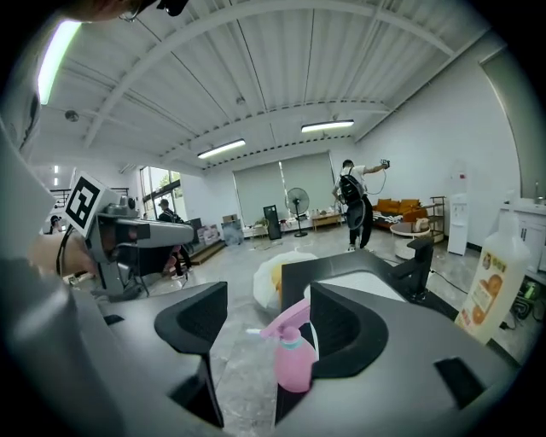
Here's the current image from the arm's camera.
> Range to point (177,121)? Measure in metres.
Roughly 1.620 metres.
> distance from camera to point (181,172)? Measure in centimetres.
Roughly 323.3 centimetres.
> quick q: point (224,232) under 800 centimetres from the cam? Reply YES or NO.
YES.
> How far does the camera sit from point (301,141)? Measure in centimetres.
Roughly 361.6 centimetres.
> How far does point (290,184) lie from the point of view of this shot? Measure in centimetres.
Roughly 417.0 centimetres.
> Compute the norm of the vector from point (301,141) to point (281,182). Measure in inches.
Roughly 57.5 inches.
